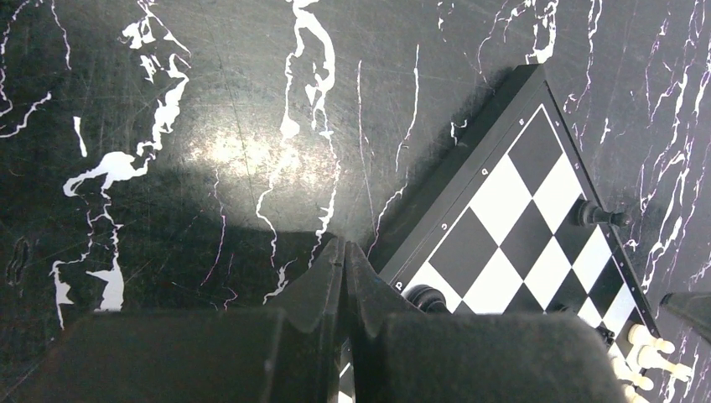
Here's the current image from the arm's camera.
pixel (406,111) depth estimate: 16cm
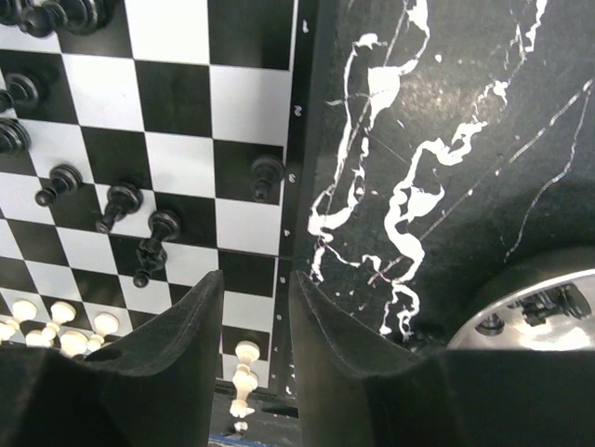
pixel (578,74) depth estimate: 16cm
